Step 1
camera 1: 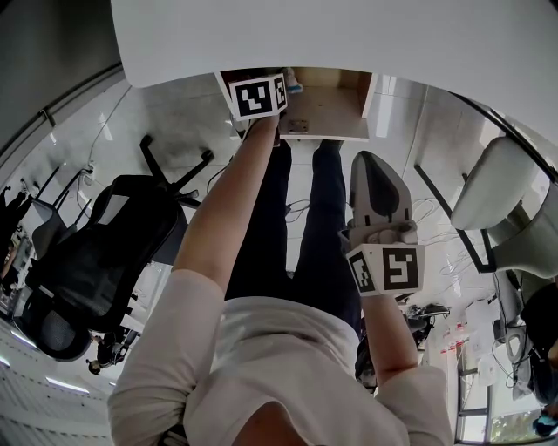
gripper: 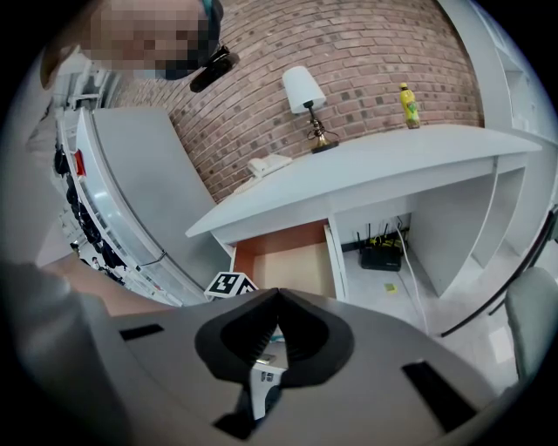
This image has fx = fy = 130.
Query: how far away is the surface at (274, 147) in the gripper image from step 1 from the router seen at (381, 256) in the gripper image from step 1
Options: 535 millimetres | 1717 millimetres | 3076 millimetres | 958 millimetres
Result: 958 millimetres
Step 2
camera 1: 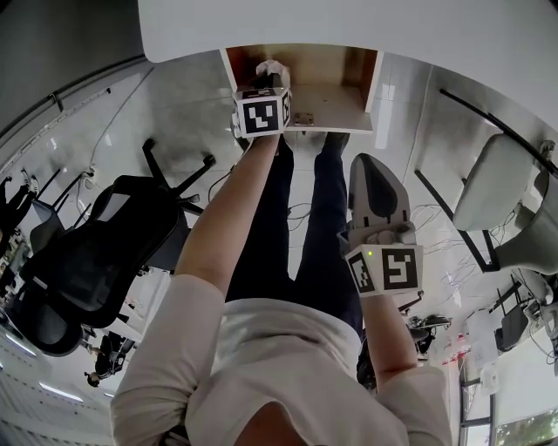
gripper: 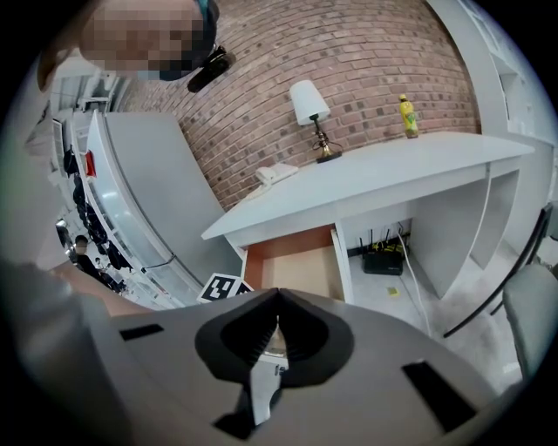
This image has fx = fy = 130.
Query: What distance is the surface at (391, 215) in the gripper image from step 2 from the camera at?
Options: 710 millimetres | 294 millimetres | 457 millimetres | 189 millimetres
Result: 710 millimetres
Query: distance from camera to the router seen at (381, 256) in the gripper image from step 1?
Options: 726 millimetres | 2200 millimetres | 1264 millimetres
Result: 726 millimetres
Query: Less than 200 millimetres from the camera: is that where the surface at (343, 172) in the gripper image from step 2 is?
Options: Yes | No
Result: No
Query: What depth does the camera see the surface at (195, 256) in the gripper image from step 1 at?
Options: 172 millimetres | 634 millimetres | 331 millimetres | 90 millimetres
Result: 634 millimetres
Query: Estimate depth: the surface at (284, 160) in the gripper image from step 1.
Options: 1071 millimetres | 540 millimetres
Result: 540 millimetres
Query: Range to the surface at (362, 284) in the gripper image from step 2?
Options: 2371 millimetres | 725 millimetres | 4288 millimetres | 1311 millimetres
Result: 725 millimetres
